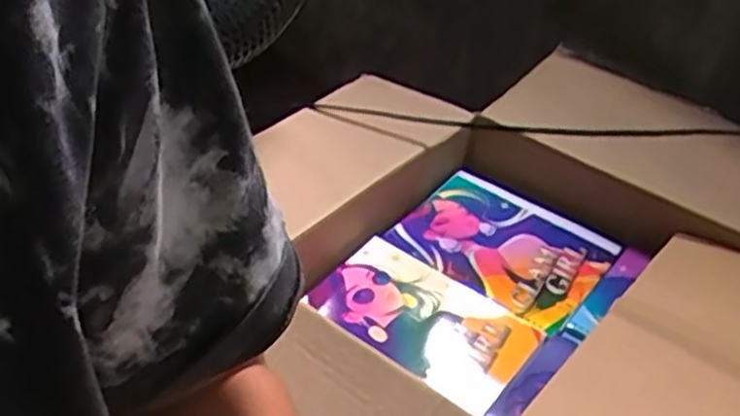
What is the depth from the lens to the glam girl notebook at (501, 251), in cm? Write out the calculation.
Edges: (426, 198), (591, 291)
Actual span across the line of sight ≈ 19.5 cm
Span in the image = sqrt((591 - 426)^2 + (291 - 198)^2) = 189 px
Focal length ≈ 730 px
Distance from the camera = focal length * actual span / span in the image = 730 * 19.5 / 189 = 75.3 cm
